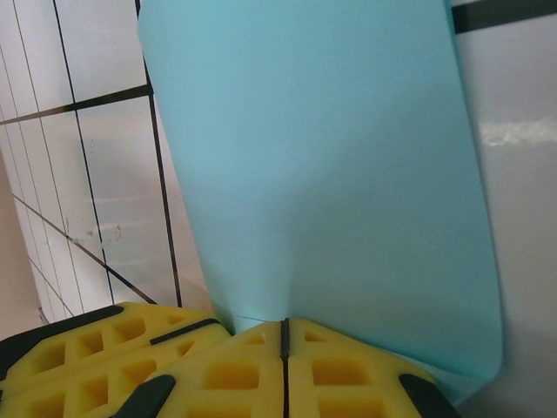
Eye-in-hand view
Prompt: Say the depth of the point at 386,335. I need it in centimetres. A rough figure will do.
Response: 7 cm.

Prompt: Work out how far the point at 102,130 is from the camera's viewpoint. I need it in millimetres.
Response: 173 mm.

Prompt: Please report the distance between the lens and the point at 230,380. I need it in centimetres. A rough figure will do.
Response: 7 cm.

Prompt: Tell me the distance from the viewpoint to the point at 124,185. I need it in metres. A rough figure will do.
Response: 0.17 m.

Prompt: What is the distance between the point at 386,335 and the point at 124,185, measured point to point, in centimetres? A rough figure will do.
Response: 14 cm.

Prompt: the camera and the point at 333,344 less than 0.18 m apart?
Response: Yes.

